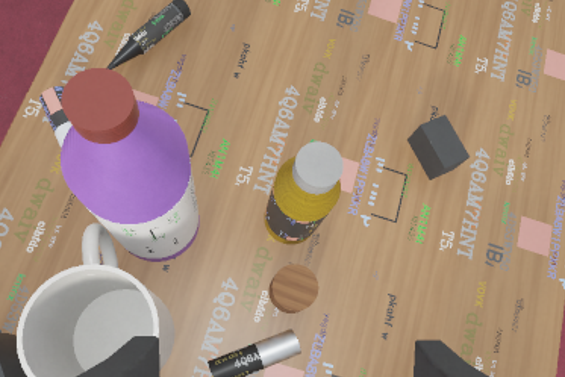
1. Camera view: the mug at column 88, row 317 left or right of the gripper?
(A) right (B) left
B
2. Q: in the gripper frame, how should the end effector translate to align with the battery at column 55, row 112?
(A) left: 18.7 centimeters, down: 10.3 centimeters (B) right: 18.7 centimeters, up: 10.3 centimeters (C) right: 18.7 centimeters, down: 10.3 centimeters (D) left: 18.7 centimeters, up: 10.3 centimeters
D
3. The bottle at column 129, row 165, relative to the gripper: left side or right side?
(A) right (B) left
B
4. How much do I need to move up or down, in my own frame, to center the gripper on the bottle at column 129, row 165?
(A) up: 6.2 centimeters (B) down: 6.2 centimeters
A
